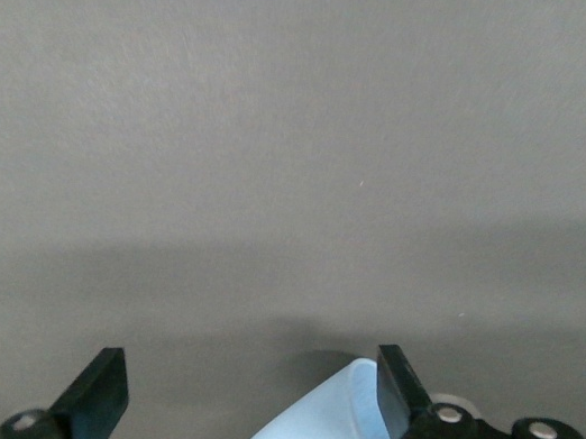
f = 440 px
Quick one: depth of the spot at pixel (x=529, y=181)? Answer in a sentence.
The photo places the spot at pixel (x=529, y=181) at a depth of 212 millimetres.
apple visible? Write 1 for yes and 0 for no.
0
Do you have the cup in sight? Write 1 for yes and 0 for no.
1
